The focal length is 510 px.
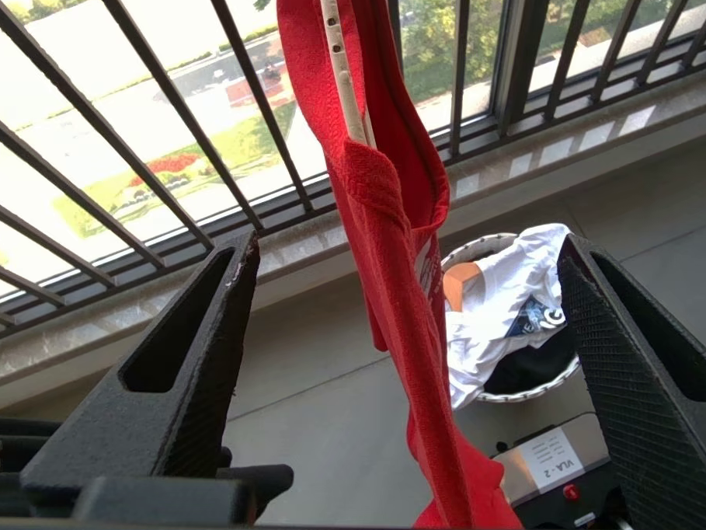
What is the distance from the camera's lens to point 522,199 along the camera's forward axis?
148.0cm

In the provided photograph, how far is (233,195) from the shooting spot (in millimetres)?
1175

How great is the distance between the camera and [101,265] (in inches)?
50.51

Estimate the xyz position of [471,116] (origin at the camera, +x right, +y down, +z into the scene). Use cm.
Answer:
(31.0, -38.7, 130.7)

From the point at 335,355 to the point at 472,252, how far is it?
1.747 feet

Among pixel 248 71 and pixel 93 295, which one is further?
pixel 93 295

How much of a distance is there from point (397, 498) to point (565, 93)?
111.2cm

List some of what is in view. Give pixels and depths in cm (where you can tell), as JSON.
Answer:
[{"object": "red shirt", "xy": [403, 238]}, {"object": "round white laundry basket", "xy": [488, 242], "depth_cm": 115.2}, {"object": "pale tiled floor", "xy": [333, 418], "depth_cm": 138.3}]

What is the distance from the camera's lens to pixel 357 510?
127.7 cm

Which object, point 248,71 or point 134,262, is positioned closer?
point 248,71

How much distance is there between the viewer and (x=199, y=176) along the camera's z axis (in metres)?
1.12

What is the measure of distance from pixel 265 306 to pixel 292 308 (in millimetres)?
86

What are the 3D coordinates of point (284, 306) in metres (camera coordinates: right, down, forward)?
(-0.205, 0.125, 1.526)

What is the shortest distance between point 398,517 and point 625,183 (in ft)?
3.86

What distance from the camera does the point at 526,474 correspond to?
102.9 cm

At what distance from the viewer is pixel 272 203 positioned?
1.29m

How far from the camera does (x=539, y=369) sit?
3.409ft
